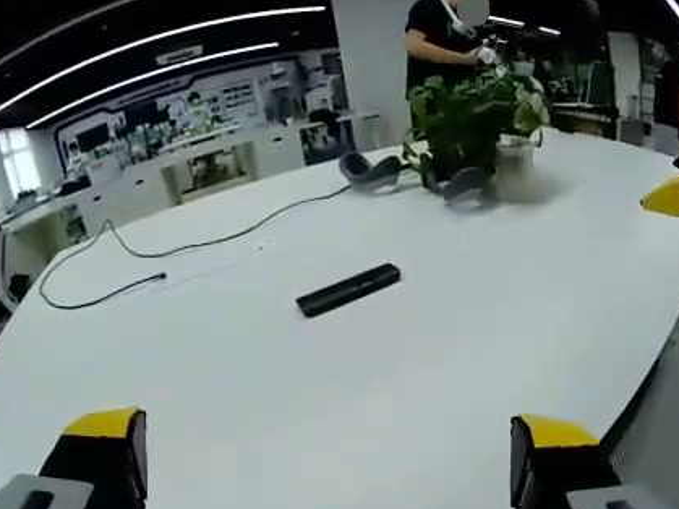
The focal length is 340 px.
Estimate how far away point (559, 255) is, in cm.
44.7
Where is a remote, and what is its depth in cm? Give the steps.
Pixel: (349, 290)
Edges: (300, 309), (400, 270)
Apparent size = sqrt((400 - 300)**2 + (309 - 270)**2) = 107 px
Physical size ~ 15.1 cm
Depth = focal length * physical size / apparent size = 340 * 15.1 / 107 = 48.0 cm
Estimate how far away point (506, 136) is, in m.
0.611
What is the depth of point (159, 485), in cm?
22.7
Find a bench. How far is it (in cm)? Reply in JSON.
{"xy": [282, 446], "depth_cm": 26.6}
